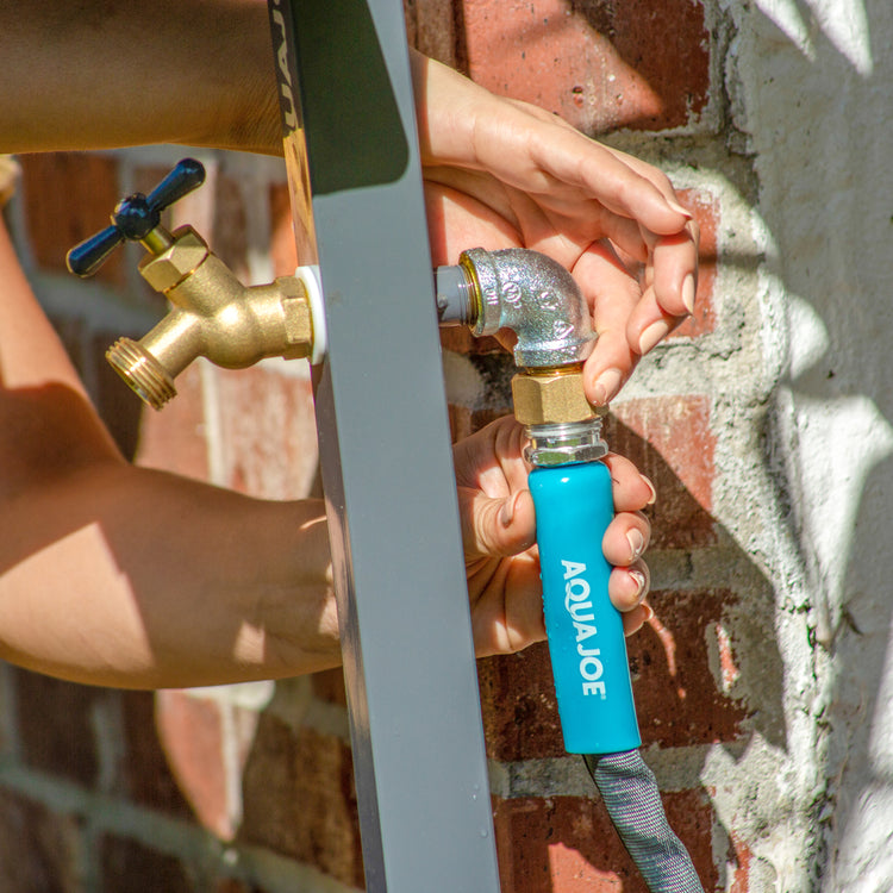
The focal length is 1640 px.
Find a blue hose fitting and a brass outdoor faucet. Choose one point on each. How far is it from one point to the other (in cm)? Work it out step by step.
Blue hose fitting: pixel (580, 594), depth ≈ 65.6 cm
Brass outdoor faucet: pixel (198, 297), depth ≈ 62.4 cm
Gap across the image ≈ 18.8 cm
Depth gap = 65.6 − 62.4 = 3.2 cm
Straight-line distance = √(gap across the image² + depth gap²) = √(18.8² + 3.2²) = 19.1 cm
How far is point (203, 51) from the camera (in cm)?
71.0
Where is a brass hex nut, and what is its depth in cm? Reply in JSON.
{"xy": [550, 399], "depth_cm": 65.9}
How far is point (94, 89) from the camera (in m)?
0.69
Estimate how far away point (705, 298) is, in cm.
81.1
